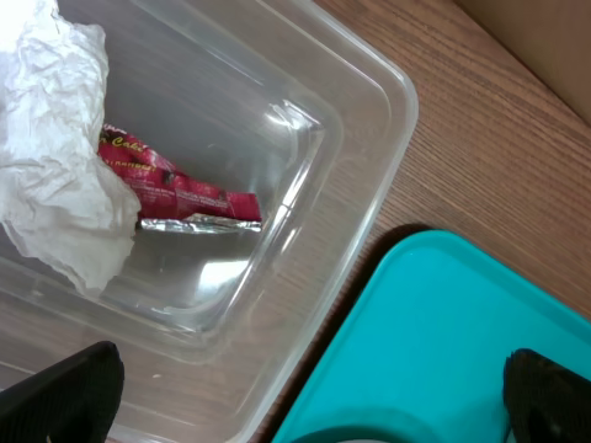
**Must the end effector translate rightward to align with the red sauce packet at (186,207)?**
No.

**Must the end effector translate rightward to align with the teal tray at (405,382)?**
Yes.

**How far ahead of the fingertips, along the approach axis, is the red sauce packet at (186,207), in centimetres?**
Around 12.8 cm.

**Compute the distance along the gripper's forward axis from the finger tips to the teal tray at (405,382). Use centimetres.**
Around 15.3 cm.

